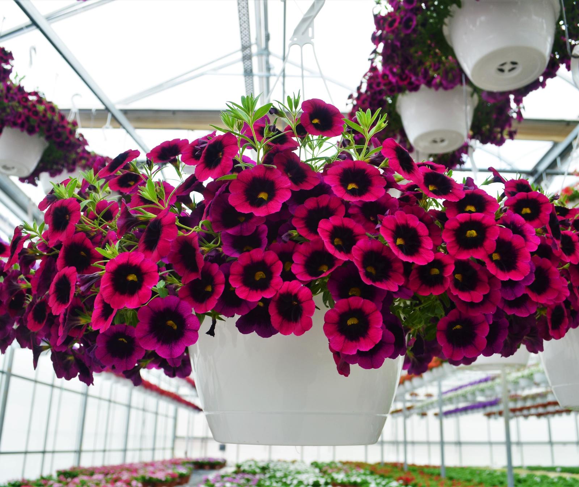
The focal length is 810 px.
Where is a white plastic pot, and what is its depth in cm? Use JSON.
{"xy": [288, 389], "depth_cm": 97.2}
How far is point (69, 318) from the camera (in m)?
1.009
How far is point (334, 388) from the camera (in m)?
0.980
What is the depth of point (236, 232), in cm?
94.3
